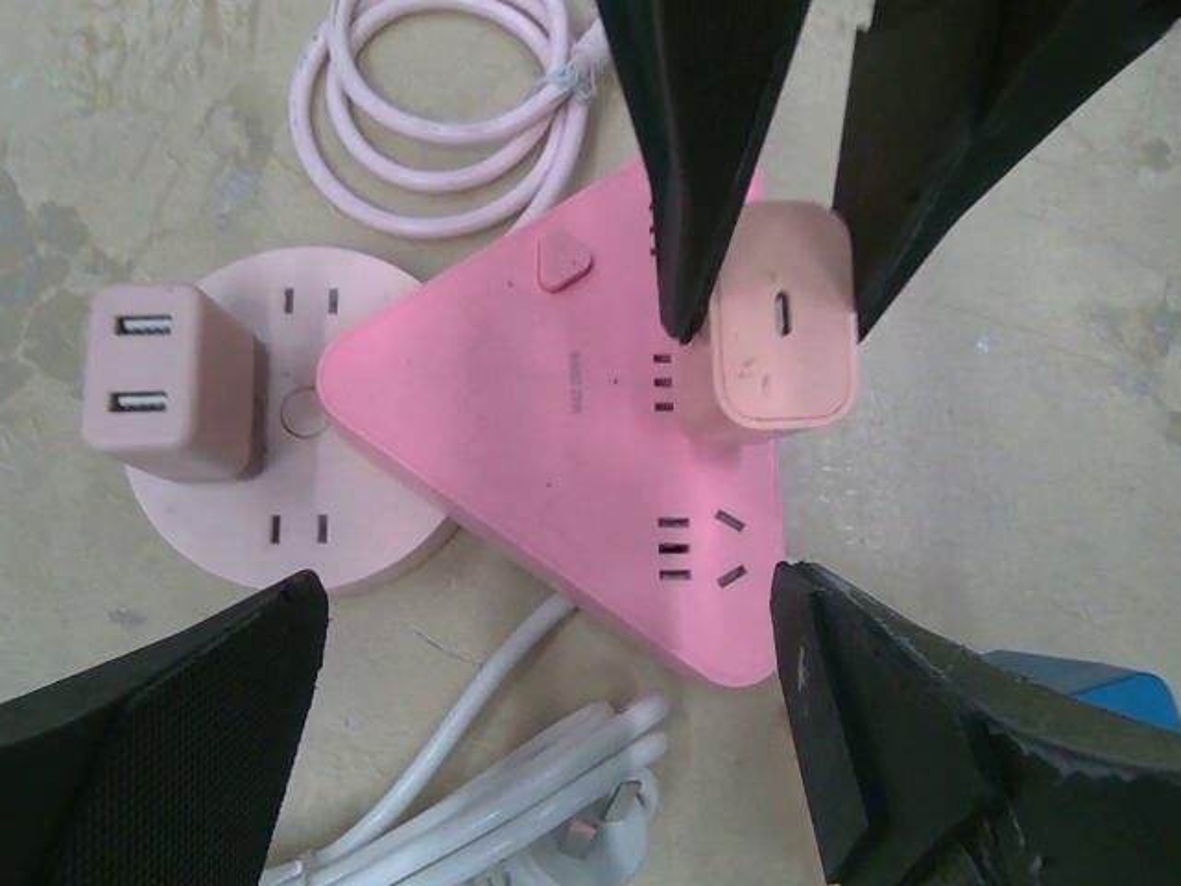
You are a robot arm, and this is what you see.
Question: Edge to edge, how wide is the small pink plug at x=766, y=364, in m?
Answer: Around 0.027 m across.

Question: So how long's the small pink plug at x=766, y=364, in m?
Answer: Somewhere around 0.044 m.

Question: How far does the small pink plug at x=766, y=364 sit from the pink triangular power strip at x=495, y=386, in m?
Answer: Close to 0.076 m.

